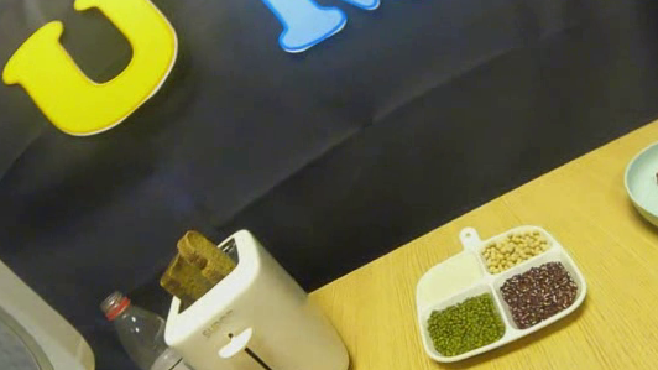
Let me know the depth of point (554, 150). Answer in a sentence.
The distance from the camera to point (554, 150) is 56.3 centimetres.

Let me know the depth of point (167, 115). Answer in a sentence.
The distance from the camera to point (167, 115) is 58.9 centimetres.

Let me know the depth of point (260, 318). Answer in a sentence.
The distance from the camera to point (260, 318) is 32.0 centimetres.

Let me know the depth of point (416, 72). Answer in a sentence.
The distance from the camera to point (416, 72) is 55.5 centimetres.

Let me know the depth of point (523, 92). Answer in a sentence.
The distance from the camera to point (523, 92) is 54.5 centimetres.

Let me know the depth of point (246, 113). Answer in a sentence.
The distance from the camera to point (246, 113) is 58.6 centimetres.

